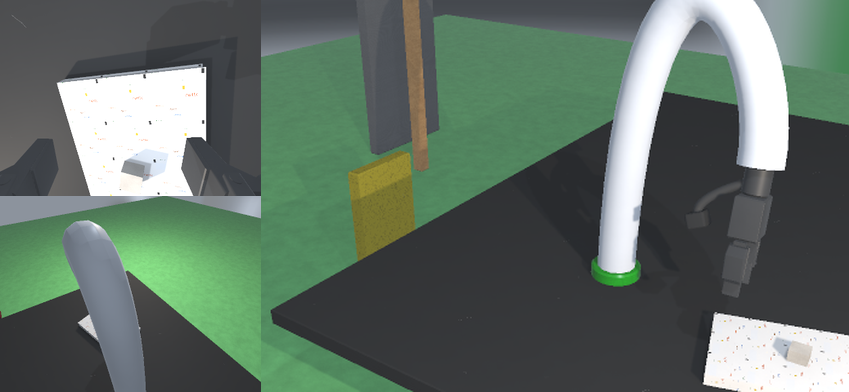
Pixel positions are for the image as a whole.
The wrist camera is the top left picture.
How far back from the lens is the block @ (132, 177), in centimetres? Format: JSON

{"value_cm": 19.7}

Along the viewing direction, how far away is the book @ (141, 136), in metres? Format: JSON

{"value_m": 0.197}

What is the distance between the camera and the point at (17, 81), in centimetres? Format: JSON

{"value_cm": 22.6}

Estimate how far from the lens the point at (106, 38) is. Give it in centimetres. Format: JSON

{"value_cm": 17.9}

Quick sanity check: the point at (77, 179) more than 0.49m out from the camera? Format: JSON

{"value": false}

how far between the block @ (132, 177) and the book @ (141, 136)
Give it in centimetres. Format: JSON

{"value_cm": 5.0}

